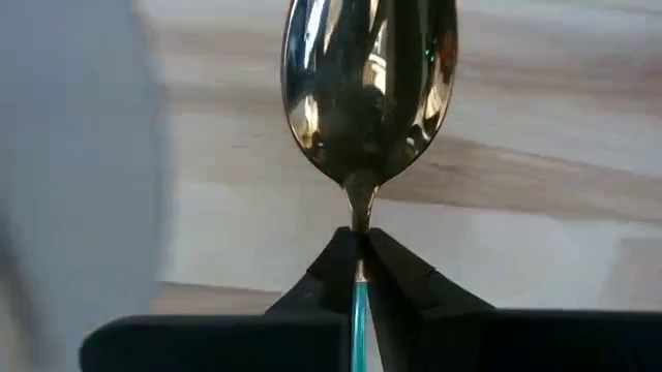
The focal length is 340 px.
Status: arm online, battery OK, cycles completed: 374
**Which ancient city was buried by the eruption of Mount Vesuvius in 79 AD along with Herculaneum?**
The Roman city of Pompeii was buried by that eruption.

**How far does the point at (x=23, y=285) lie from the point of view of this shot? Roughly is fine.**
It's 0.15 metres away.

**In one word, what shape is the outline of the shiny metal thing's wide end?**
Oval

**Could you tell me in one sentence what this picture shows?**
A black gripper holds a shiny gold spoon with a teal handle above a light wood-patterned surface, with a blurry grey-blue object on the left.

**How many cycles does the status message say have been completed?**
374 cycles

